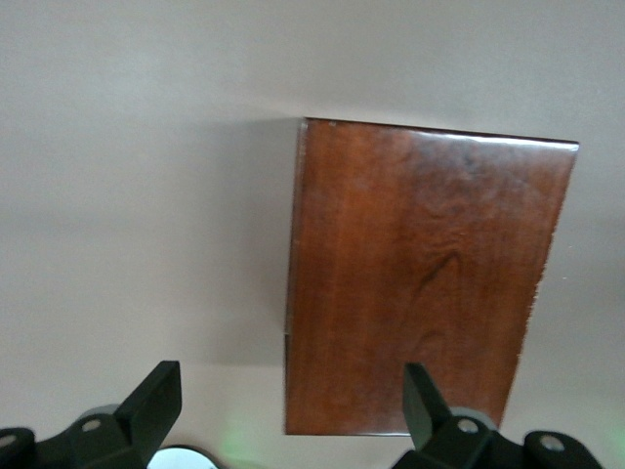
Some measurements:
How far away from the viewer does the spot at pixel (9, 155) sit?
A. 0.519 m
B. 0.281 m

A

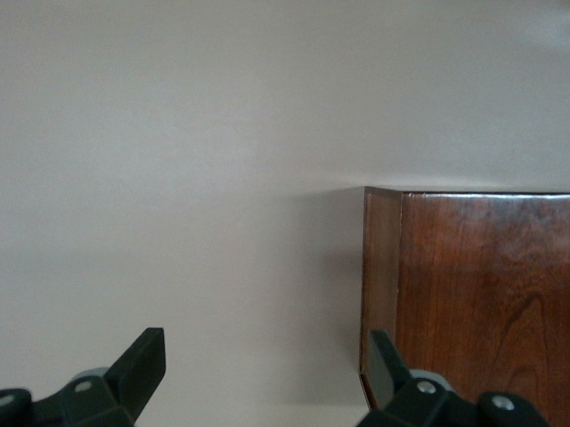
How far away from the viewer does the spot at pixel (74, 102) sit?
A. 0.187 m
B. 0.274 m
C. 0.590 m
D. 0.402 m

C

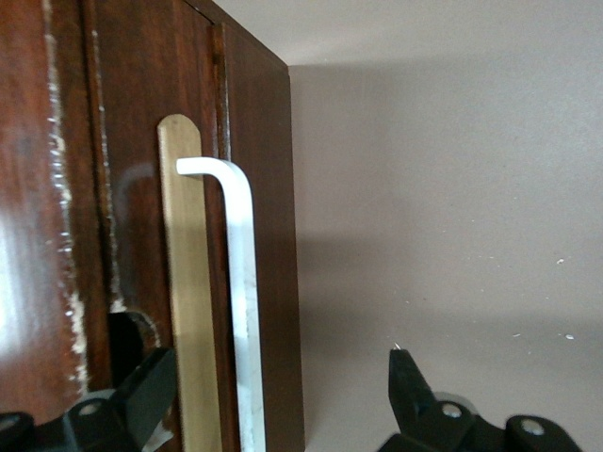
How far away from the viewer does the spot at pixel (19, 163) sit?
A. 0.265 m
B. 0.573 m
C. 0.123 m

C

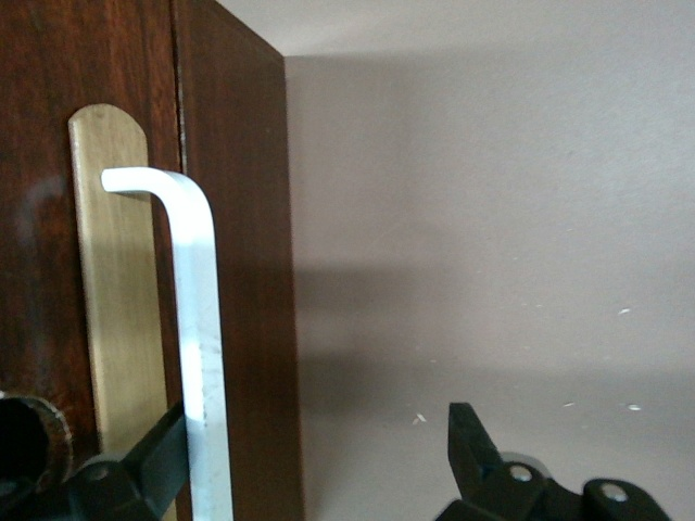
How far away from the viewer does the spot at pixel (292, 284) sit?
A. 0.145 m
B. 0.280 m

B

